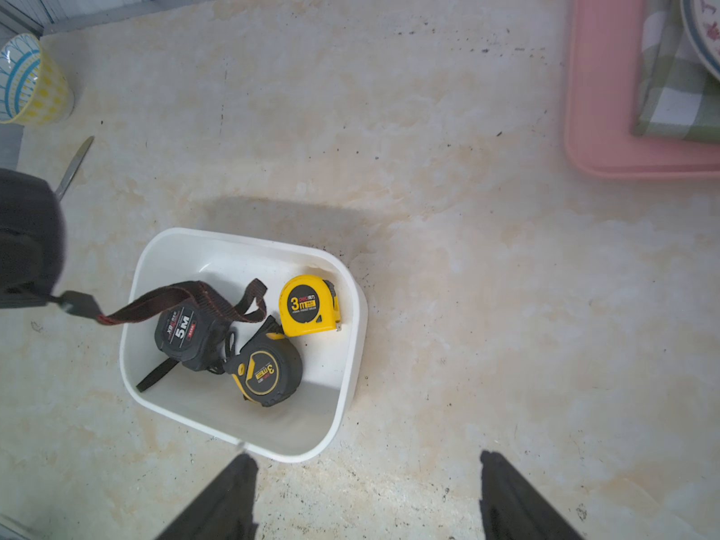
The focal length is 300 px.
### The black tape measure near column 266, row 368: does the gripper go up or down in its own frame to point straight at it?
down

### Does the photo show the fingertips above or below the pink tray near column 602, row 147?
below

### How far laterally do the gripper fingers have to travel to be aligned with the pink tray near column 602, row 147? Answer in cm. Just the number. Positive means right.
18.8

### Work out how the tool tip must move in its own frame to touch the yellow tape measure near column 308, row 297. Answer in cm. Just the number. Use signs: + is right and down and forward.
-5.9, 4.7, 18.6

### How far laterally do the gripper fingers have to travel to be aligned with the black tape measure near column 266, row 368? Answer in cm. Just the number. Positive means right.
-10.0

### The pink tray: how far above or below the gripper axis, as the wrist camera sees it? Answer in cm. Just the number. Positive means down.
-7.2

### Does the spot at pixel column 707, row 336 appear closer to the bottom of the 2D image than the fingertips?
no

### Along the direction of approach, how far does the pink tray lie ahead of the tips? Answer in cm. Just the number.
20.9

